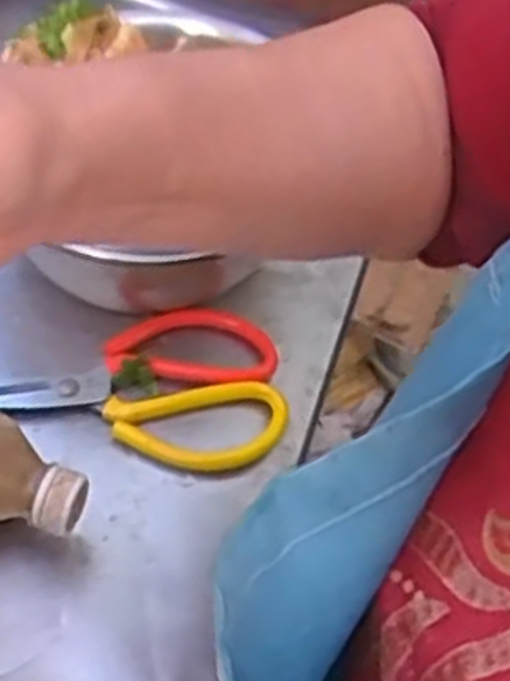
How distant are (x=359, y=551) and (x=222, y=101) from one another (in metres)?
0.135

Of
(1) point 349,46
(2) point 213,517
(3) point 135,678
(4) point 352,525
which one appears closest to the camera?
(4) point 352,525

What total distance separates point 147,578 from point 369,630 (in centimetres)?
25.1

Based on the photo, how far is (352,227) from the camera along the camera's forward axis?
1.220ft

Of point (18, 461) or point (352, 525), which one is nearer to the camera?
point (352, 525)

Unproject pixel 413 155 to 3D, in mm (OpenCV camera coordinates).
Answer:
(53, -62, 356)

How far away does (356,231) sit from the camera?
1.236 feet

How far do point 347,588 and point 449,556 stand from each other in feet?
0.092

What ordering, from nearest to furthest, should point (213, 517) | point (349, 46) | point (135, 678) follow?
point (349, 46) → point (135, 678) → point (213, 517)

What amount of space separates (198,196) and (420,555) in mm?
120

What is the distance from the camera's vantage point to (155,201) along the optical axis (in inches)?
11.84

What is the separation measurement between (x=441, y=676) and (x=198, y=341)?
1.195 feet

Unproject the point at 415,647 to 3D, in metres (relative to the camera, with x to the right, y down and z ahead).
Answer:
(0.041, 0.080, 0.283)

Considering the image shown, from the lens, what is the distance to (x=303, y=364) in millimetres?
619

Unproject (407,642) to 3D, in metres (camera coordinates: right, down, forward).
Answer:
(0.039, 0.080, 0.287)

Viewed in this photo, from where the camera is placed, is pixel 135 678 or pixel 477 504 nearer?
pixel 477 504

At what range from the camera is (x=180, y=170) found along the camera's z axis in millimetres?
298

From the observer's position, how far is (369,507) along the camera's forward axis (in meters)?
0.275

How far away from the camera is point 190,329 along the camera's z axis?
61.9 centimetres

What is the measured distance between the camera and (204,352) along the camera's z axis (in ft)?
2.020

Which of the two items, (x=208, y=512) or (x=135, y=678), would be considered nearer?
(x=135, y=678)

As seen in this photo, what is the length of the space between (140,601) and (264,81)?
29.8 cm

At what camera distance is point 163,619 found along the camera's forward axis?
1.706 feet
